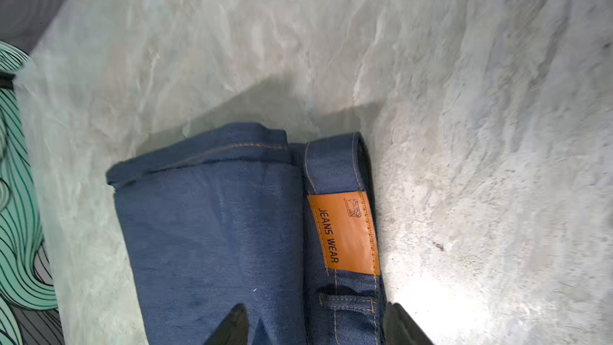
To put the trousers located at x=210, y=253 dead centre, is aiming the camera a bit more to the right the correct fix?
no
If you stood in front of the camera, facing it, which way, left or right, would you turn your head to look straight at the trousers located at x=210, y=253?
right
